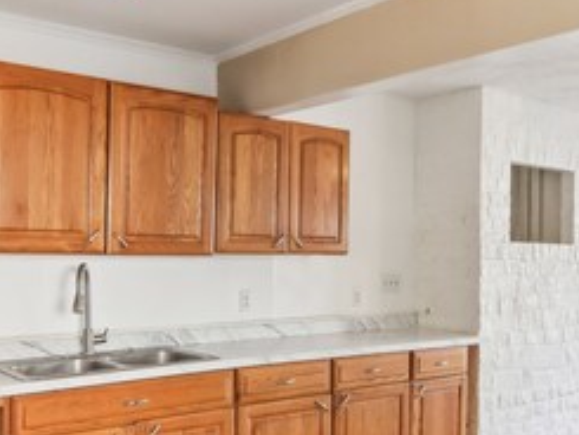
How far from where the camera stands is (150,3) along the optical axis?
10.6 feet

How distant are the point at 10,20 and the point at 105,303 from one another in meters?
1.35

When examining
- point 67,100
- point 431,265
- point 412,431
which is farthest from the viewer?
point 431,265

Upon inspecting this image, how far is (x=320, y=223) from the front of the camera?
393 centimetres

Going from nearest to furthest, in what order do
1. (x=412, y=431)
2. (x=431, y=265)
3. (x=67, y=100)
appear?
1. (x=67, y=100)
2. (x=412, y=431)
3. (x=431, y=265)

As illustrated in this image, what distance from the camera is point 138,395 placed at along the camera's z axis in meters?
2.95

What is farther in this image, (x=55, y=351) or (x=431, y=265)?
(x=431, y=265)

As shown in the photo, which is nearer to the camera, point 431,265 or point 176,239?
point 176,239

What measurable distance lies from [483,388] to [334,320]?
962 mm

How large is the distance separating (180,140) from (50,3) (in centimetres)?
77

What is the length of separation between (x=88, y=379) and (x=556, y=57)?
8.52ft

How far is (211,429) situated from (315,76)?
1643 mm

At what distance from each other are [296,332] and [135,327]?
3.00ft

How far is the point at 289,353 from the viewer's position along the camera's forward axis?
135 inches

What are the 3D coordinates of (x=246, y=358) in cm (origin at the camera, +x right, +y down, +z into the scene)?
(-18, 64, 328)

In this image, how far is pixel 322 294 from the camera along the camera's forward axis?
4219 millimetres

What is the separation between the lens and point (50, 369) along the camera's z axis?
3.25 meters

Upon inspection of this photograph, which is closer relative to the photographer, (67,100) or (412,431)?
(67,100)

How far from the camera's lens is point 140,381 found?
9.71ft

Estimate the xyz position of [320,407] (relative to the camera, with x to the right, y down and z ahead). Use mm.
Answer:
(158, 926, 3462)

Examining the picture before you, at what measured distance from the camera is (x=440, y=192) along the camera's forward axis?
174 inches

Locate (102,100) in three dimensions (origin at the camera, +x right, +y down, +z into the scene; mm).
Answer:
(-788, -496, 3283)

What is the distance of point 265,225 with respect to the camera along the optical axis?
3735 mm
